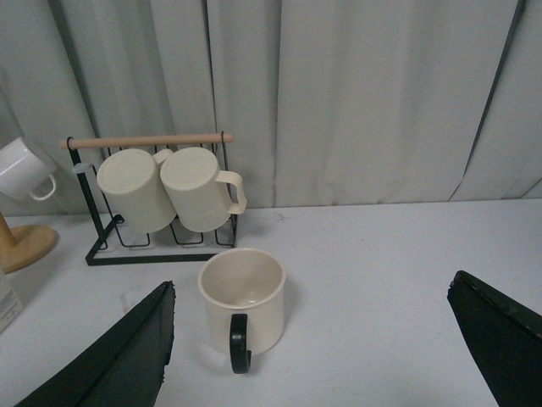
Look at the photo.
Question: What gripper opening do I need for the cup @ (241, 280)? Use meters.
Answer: 0.081 meters.

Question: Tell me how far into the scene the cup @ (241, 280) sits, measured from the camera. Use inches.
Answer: 16.7 inches.

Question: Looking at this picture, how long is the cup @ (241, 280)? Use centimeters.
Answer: 13.4 centimeters.

